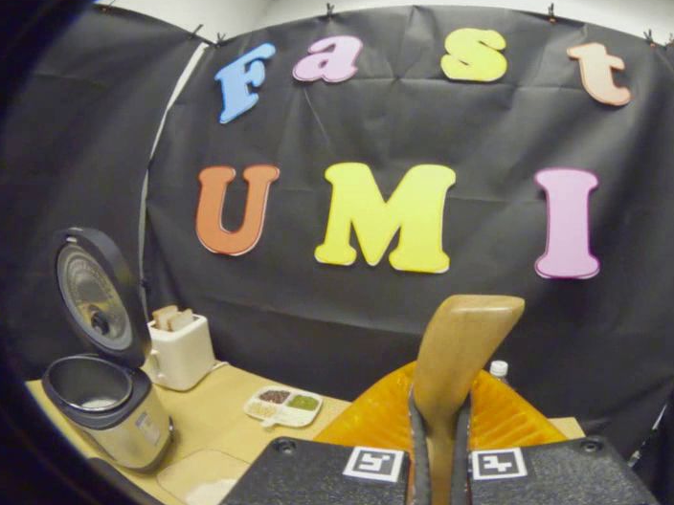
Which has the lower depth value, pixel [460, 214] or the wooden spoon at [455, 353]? The wooden spoon at [455, 353].
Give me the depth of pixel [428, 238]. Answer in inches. ~29.0 in.
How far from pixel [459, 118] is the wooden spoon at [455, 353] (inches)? ~32.3 in.
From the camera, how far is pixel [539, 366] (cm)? ~61.8 cm.
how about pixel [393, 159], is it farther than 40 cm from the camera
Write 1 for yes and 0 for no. 1
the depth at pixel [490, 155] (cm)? ~68.6 cm.
